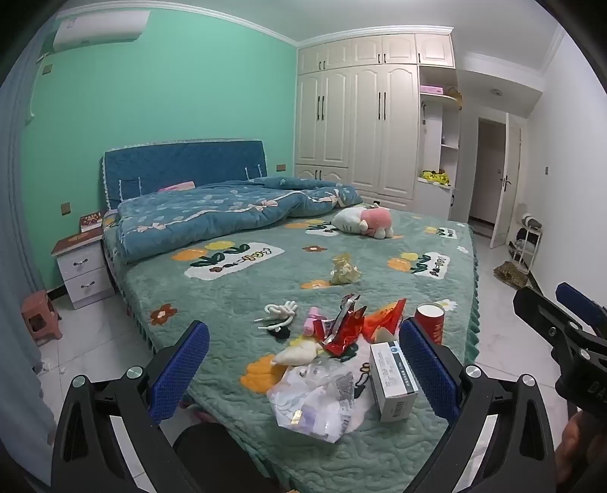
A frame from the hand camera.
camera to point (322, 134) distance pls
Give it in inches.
Maybe 100.4 inches.
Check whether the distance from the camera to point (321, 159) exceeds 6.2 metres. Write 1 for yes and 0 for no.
0
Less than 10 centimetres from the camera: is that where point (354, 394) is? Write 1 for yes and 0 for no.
0
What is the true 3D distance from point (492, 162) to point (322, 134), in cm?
The distance is about 352.0 centimetres.
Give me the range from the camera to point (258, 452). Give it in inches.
Looks like 8.7 inches.
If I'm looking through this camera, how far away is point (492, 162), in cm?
The camera is 311.6 centimetres from point (492, 162).
